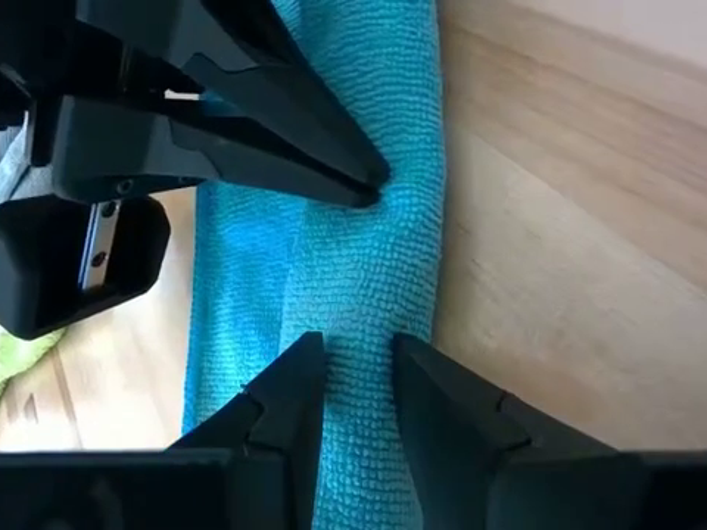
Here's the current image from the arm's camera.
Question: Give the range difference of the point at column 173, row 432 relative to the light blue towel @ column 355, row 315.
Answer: Close to 71 mm.

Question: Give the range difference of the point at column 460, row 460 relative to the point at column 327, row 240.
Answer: Close to -45 mm.

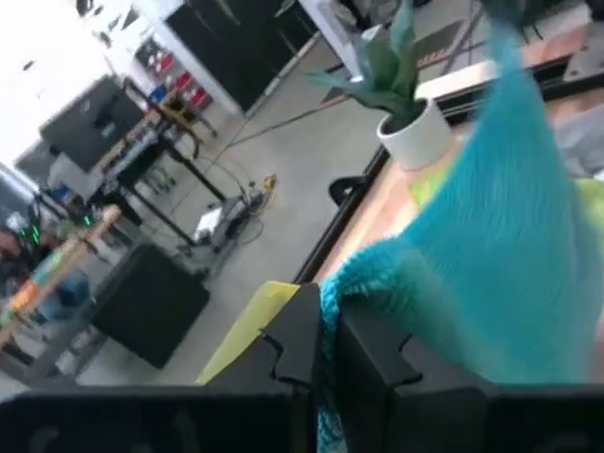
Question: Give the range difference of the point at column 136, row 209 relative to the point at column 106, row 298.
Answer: Close to 1070 mm.

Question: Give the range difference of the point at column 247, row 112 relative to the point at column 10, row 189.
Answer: Close to 2122 mm.

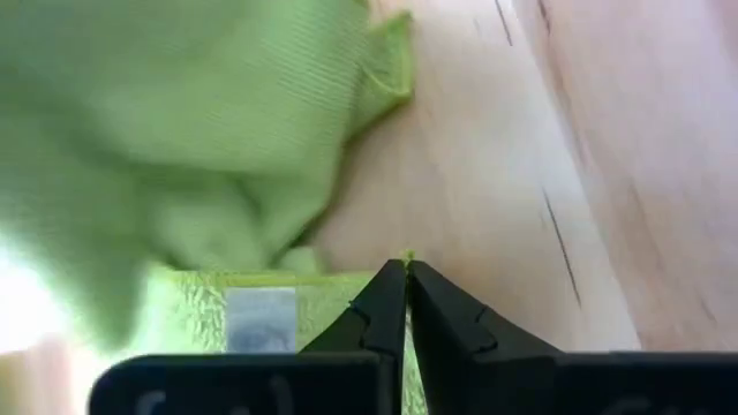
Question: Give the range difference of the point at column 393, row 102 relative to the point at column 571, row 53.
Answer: Close to 21 mm.

